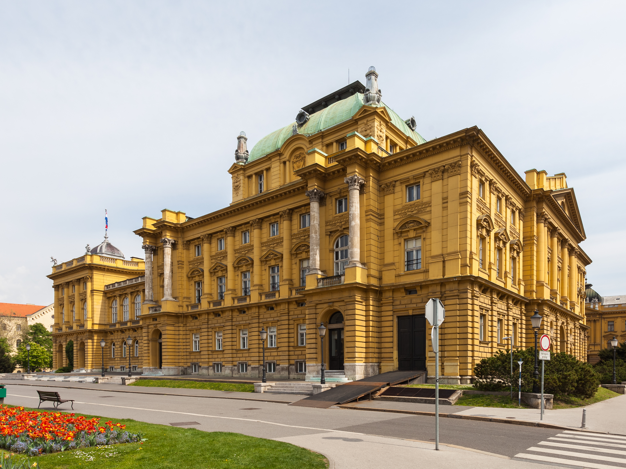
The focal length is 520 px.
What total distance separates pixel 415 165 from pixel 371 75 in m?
11.3

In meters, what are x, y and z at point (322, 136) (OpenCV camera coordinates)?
(0.85, -8.19, 43.46)

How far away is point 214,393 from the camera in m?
32.3

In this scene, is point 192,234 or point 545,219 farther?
point 192,234

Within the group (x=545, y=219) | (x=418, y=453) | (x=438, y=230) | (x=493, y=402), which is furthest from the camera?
(x=545, y=219)

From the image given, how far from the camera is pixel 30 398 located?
95.1ft

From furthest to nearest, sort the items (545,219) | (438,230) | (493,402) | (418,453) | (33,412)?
(545,219) > (438,230) > (493,402) > (33,412) > (418,453)

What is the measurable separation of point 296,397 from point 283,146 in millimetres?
24543

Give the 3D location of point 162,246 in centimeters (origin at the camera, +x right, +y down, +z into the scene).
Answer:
(-1573, 123, 5492)

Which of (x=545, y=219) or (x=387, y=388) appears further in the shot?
(x=545, y=219)

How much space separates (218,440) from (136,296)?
56.5 meters

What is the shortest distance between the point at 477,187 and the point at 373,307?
1031 centimetres

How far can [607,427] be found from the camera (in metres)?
17.1

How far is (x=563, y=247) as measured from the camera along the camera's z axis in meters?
51.3

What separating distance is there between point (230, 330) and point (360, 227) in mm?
18157

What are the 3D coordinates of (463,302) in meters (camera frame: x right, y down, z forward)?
(8.98, 4.03, 30.61)

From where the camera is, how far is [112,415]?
20.1 metres

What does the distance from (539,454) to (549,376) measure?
452 inches

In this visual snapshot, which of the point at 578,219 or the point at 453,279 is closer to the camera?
the point at 453,279

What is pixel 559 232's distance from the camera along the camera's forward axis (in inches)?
1894

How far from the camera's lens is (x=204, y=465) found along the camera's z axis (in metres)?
10.4

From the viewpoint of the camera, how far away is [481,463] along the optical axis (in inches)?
437
